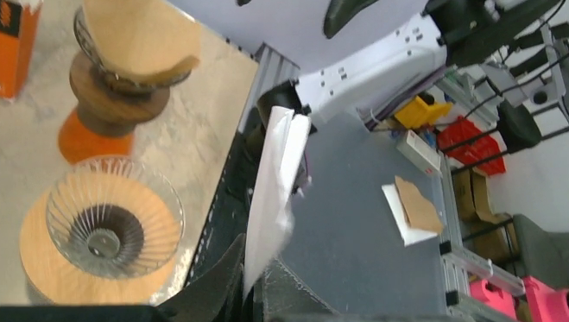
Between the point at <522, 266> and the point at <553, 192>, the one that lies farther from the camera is the point at <553, 192>.
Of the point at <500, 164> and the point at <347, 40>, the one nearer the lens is the point at <347, 40>.
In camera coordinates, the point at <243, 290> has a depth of 9.6 cm.
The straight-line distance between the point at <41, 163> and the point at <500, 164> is 308.0 cm.
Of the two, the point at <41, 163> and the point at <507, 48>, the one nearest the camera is the point at <41, 163>.
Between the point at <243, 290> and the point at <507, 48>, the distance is 86.5 cm.
